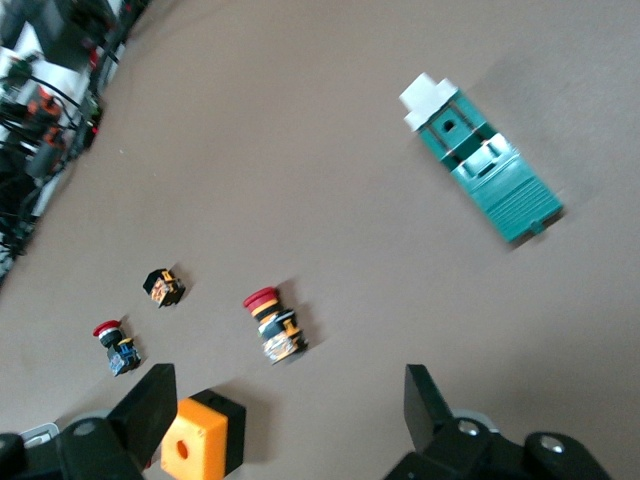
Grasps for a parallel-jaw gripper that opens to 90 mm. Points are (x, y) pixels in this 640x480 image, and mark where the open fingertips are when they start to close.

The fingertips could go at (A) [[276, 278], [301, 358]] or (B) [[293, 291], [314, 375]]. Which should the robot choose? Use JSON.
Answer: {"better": "A", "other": "slips"}

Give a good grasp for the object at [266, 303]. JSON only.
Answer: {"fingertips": [[268, 282], [293, 363]]}

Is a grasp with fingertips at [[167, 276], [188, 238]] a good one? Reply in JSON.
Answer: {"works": false, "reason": "finger_hits_object"}

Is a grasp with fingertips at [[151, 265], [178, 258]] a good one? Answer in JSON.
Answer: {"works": false, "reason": "slips"}

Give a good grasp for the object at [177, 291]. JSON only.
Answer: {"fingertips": [[162, 308], [182, 272]]}

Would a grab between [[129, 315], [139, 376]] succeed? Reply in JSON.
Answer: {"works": false, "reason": "slips"}

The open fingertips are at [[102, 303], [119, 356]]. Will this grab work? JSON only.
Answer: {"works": false, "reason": "slips"}

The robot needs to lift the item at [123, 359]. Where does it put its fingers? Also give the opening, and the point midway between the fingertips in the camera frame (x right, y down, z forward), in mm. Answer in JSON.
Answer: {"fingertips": [[119, 316], [126, 375]], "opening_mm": 90, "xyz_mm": [-304, 154, 585]}

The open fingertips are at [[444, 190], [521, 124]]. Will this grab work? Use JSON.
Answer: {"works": true}

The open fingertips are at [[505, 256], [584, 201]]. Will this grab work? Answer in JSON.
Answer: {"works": false, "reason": "off_balance"}

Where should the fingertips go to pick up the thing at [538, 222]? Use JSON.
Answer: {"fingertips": [[447, 187], [518, 129]]}

